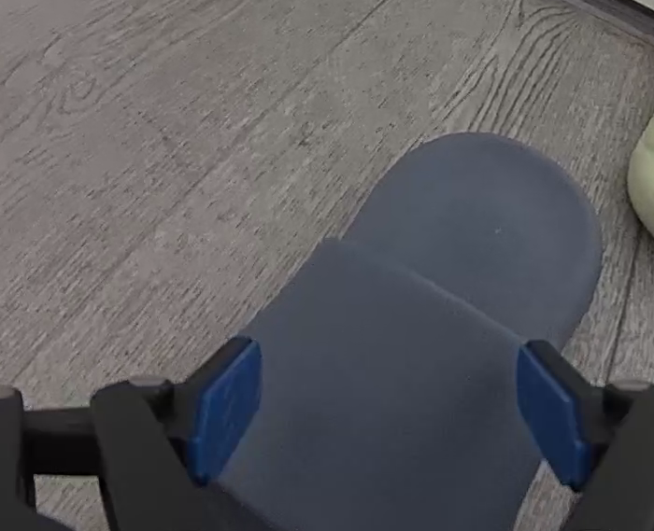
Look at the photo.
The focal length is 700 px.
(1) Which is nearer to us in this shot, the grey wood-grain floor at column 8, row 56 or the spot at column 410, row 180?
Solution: spot at column 410, row 180
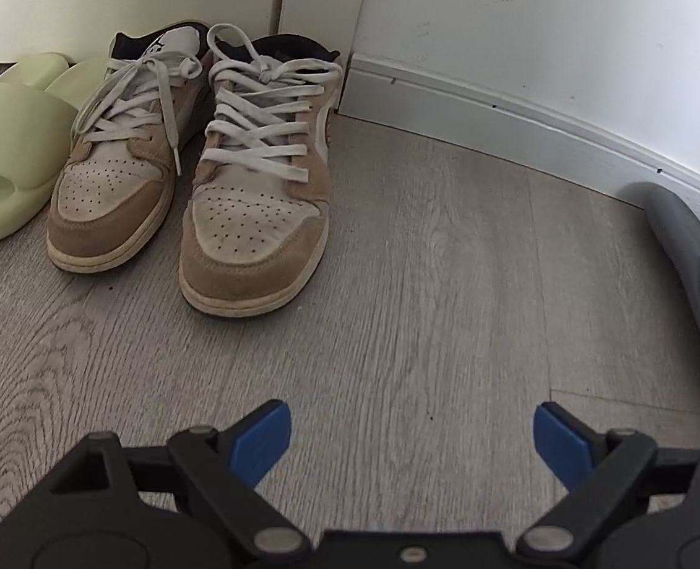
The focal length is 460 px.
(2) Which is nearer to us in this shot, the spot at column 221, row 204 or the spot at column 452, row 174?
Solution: spot at column 221, row 204
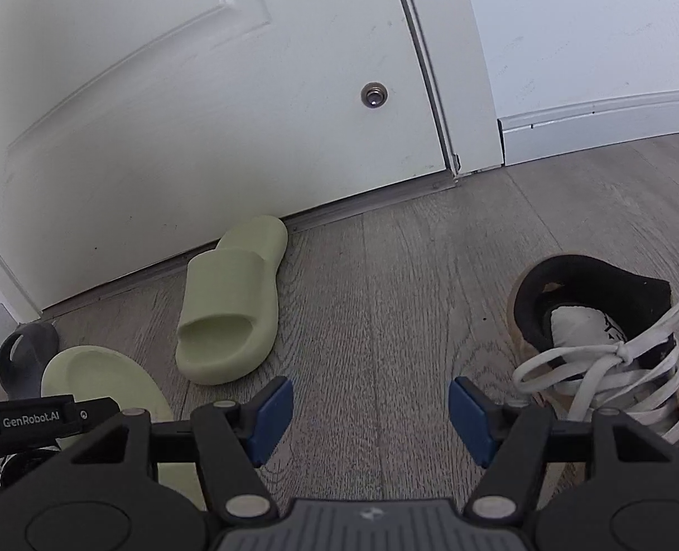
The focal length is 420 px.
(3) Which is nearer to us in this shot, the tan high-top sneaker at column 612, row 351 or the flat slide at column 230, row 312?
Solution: tan high-top sneaker
